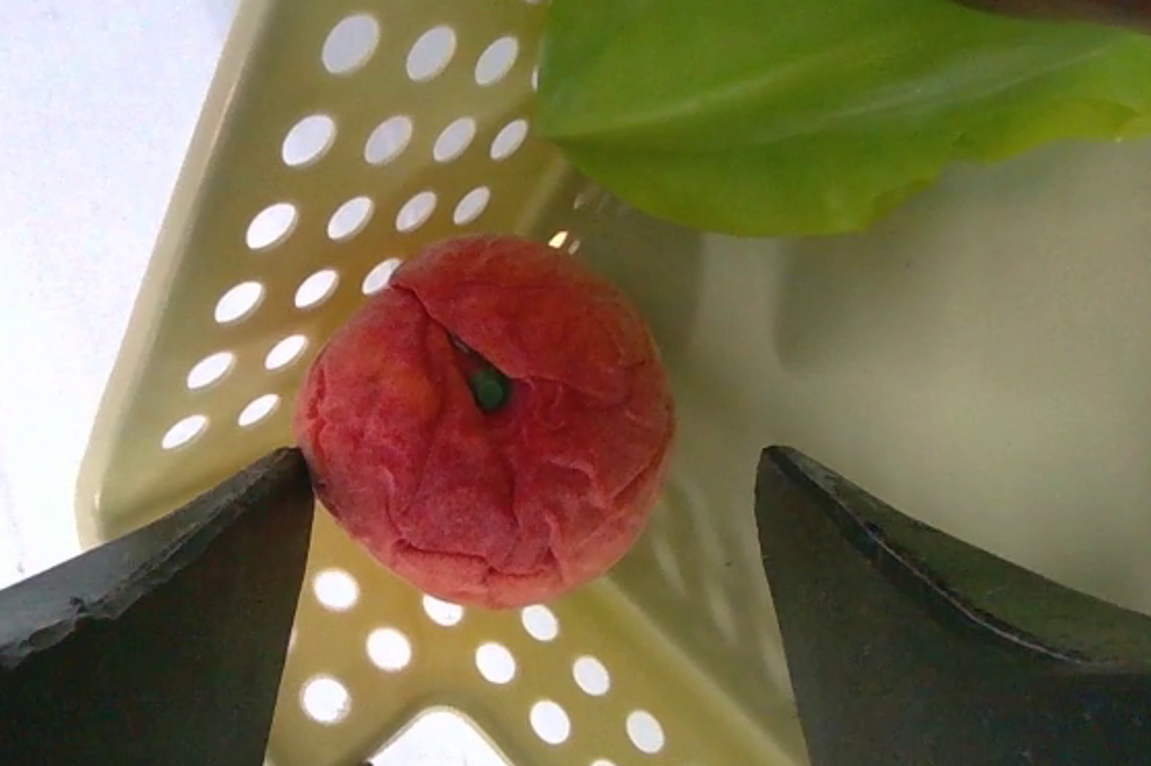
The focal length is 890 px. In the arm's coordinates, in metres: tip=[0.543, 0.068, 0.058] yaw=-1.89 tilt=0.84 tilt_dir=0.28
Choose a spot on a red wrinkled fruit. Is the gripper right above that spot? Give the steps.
Red wrinkled fruit: pixel (486, 418)
Where the gripper would land: (535, 463)
Offset right in the picture ~ 0.002 m
Offset up in the picture ~ 0.012 m
Picture right, in the arm's axes = (cos(yaw), sin(yaw)) = (cos(-1.89), sin(-1.89)) = (-0.314, -0.949)
Picture up, in the arm's axes = (-sin(yaw), cos(yaw)) = (0.949, -0.314)
Move = offset right * picture right + offset up * picture up = 0.002 * (-0.314, -0.949) + 0.012 * (0.949, -0.314) = (0.011, -0.006) m
Target = tip + move = (0.543, 0.068) + (0.011, -0.006) = (0.554, 0.062) m
Distance to move = sqrt(0.011**2 + (-0.006)**2) = 0.013 m
Lined up (within 0.02 m)? 0.013 < 0.02, so yes
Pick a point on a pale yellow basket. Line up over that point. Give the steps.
Pale yellow basket: pixel (335, 133)
Where the gripper would land: (535, 463)
Offset right in the picture ~ -0.015 m
Offset up in the picture ~ 0.053 m
Picture right, in the arm's axes = (cos(yaw), sin(yaw)) = (cos(-1.89), sin(-1.89)) = (-0.314, -0.949)
Picture up, in the arm's axes = (-sin(yaw), cos(yaw)) = (0.949, -0.314)
Move = offset right * picture right + offset up * picture up = -0.015 * (-0.314, -0.949) + 0.053 * (0.949, -0.314) = (0.055, -0.002) m
Target = tip + move = (0.543, 0.068) + (0.055, -0.002) = (0.598, 0.066) m
Distance to move = sqrt(0.055**2 + (-0.002)**2) = 0.055 m
Lined up to begin with (within 0.02 m)? 0.055 >= 0.02, so no
